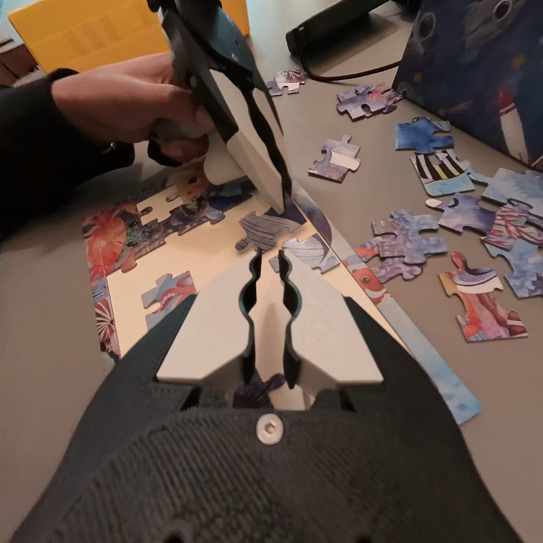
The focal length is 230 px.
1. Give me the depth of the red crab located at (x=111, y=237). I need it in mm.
233 mm
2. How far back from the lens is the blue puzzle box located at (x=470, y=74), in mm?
185 mm
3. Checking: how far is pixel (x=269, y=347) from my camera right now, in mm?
163 mm
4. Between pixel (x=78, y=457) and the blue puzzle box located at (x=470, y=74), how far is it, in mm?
316 mm
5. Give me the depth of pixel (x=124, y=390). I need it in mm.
61 mm
